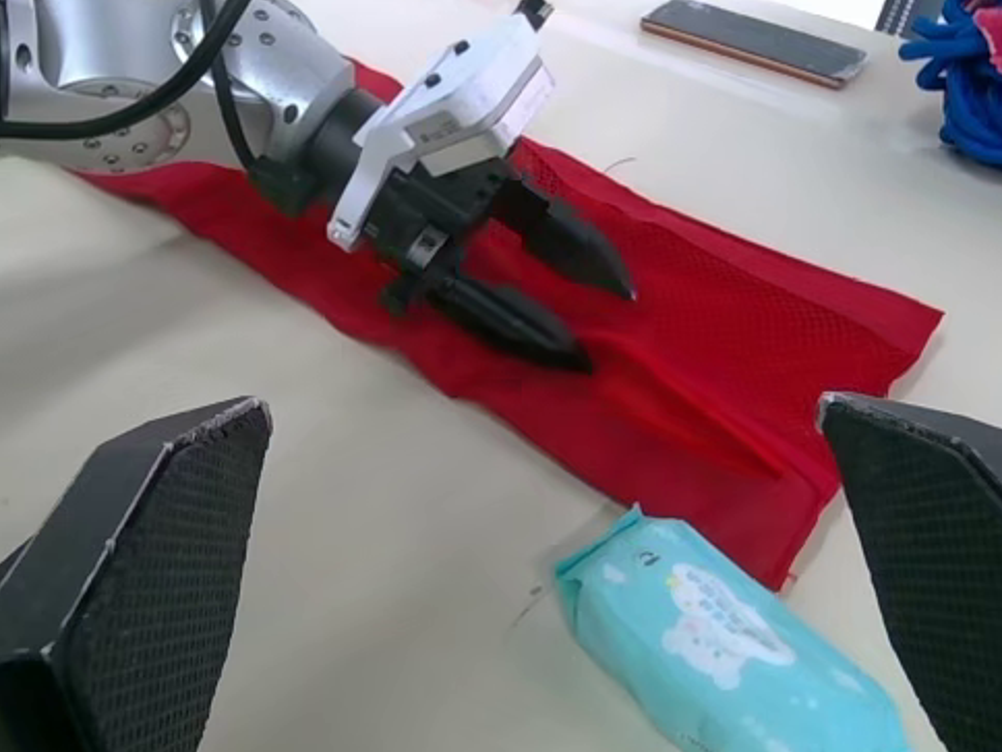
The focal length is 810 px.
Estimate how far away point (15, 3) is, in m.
0.27
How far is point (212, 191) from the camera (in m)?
0.39
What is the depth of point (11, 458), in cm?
27.7
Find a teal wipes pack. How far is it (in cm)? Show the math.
Pixel: (760, 701)
Opposite edges: (681, 748), (794, 615)
Apparent span = sqrt((794 - 681)**2 + (748 - 615)**2) = 175 px
Physical span ~ 4.7 cm
Distance from the camera = focal length * physical span / apparent span = 810 * 4.7 / 175 = 21.8 cm
